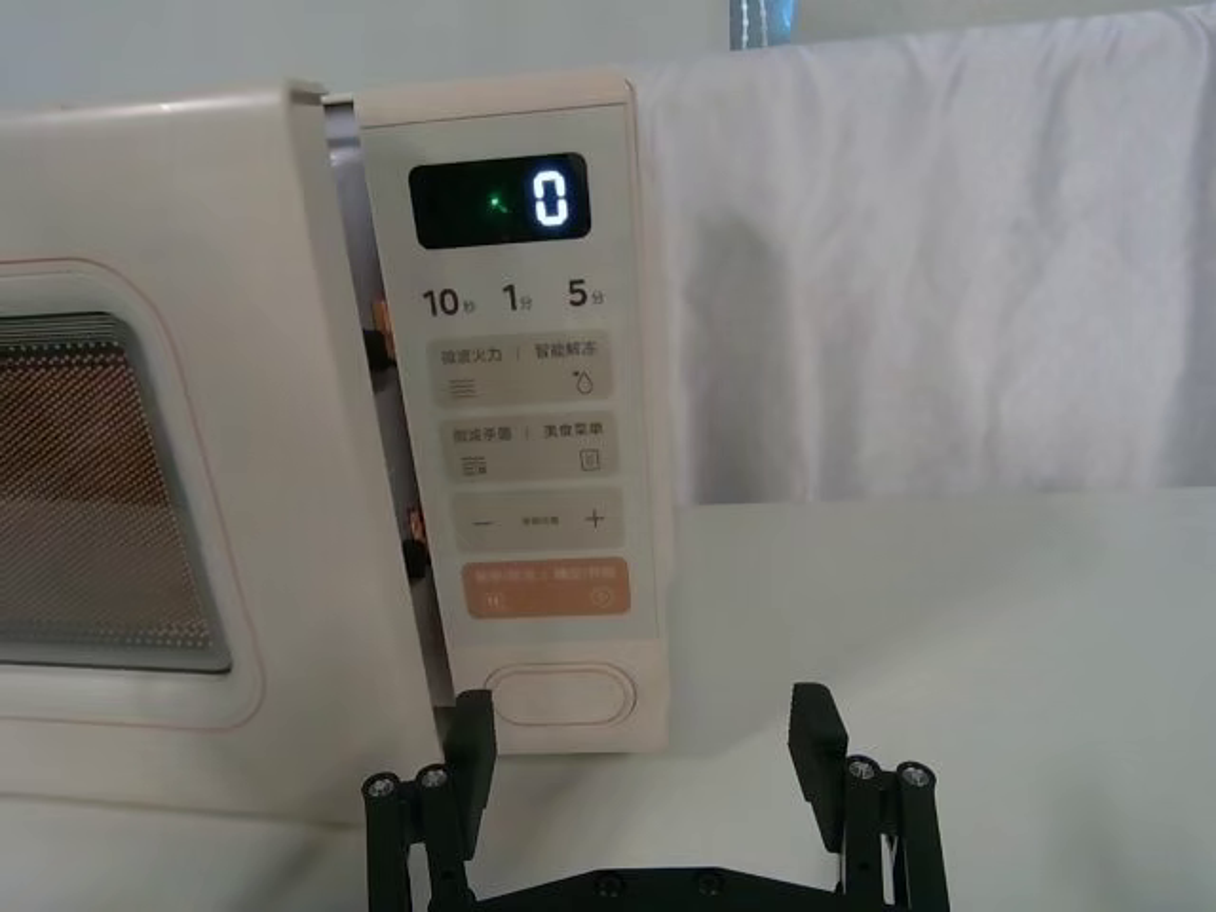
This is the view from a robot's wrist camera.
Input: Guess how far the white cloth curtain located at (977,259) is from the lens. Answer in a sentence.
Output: The distance between the lens and the white cloth curtain located at (977,259) is 54.4cm.
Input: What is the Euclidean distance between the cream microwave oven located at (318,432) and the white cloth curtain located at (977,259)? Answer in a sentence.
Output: The distance from the cream microwave oven located at (318,432) to the white cloth curtain located at (977,259) is 51.8cm.
